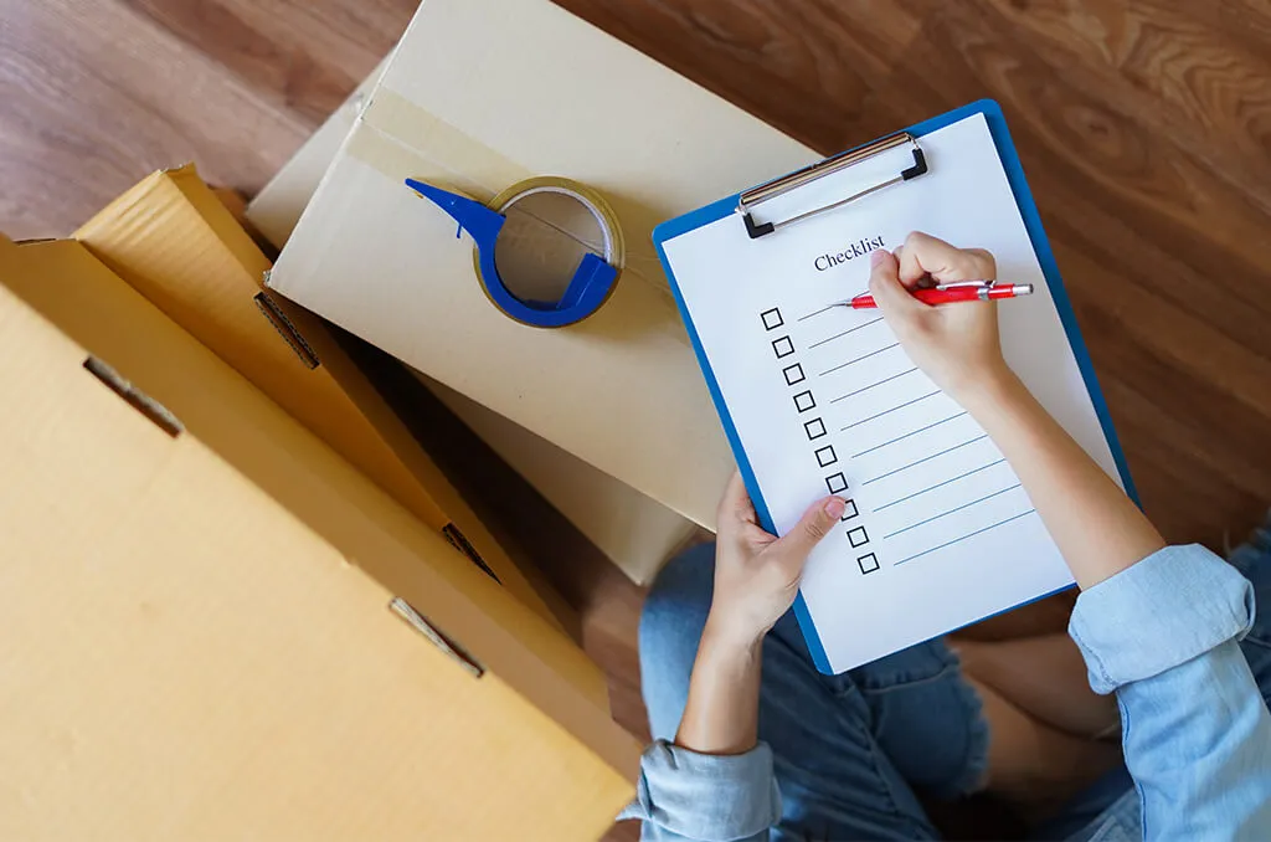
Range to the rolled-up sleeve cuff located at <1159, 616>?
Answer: 68 centimetres.
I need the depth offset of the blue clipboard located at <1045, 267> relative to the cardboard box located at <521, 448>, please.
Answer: -25 centimetres.
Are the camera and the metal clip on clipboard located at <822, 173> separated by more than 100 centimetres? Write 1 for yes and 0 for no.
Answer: 0
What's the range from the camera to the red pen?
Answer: 66 centimetres.
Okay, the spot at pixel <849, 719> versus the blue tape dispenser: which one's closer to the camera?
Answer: The blue tape dispenser.
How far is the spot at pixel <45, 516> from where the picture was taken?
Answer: 56 centimetres.
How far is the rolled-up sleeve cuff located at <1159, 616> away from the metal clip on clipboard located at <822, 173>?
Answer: 35 centimetres.
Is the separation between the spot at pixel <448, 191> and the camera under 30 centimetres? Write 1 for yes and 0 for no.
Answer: 0
